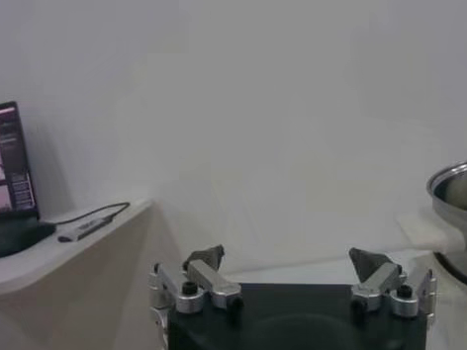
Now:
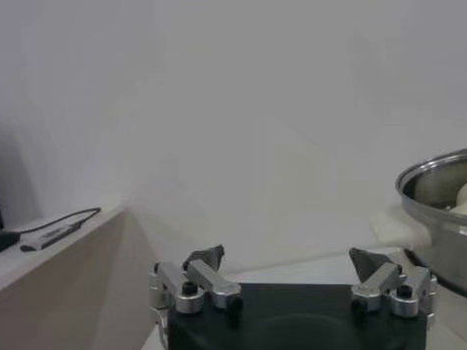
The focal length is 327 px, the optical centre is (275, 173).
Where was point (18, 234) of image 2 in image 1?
[54, 225]
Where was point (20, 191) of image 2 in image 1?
[54, 184]
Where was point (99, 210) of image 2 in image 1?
[128, 204]
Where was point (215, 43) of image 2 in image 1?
[244, 44]
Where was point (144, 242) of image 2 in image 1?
[170, 237]
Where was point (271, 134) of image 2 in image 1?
[297, 134]
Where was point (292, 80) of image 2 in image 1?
[319, 81]
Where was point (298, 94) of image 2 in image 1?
[325, 95]
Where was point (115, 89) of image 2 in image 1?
[146, 87]
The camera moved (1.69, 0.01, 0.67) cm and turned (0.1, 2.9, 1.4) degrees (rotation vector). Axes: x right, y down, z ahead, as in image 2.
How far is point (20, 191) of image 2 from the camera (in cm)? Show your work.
Match in image 1: (54, 184)
Lens distortion: small
Corrected for the turn = (54, 184) rotated by (-0.1, -2.9, -1.4) degrees = (29, 191)
Shift in x = 29 - 20 = 9 px, too small to triangulate
Estimated depth ~ 71.6 cm
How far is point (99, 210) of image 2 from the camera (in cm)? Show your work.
Match in image 1: (128, 204)
Lens distortion: small
Corrected for the turn = (128, 204) rotated by (-0.1, -2.9, -1.4) degrees = (108, 209)
Shift in x = 108 - 99 = 9 px, too small to triangulate
Estimated depth ~ 64.9 cm
